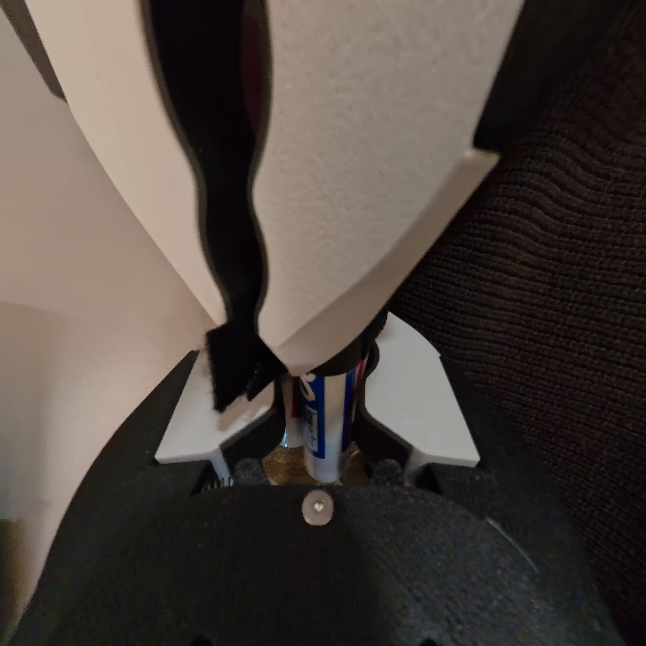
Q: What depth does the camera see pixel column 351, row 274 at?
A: about 0.036 meters
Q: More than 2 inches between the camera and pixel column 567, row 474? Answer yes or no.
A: yes
